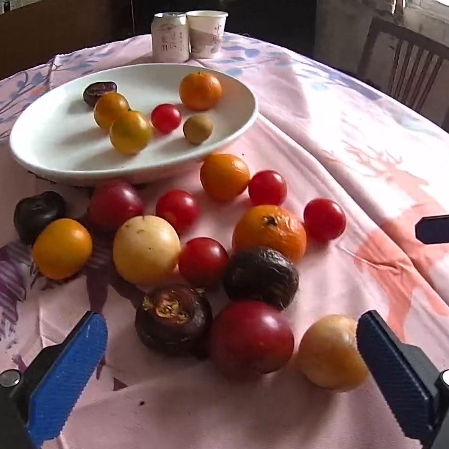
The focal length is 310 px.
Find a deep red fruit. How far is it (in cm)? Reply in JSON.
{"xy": [252, 343], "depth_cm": 12.6}
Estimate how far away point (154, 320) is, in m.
0.14
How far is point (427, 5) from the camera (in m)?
0.95
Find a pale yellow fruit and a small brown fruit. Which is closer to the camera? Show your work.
Pale yellow fruit: at (331, 352), depth: about 12.6 cm
Small brown fruit: at (197, 129), depth: about 26.2 cm
Depths: 12.6 < 26.2
Answer: pale yellow fruit
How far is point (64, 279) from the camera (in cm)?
17.9
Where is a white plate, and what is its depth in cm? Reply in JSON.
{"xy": [47, 148], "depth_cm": 25.8}
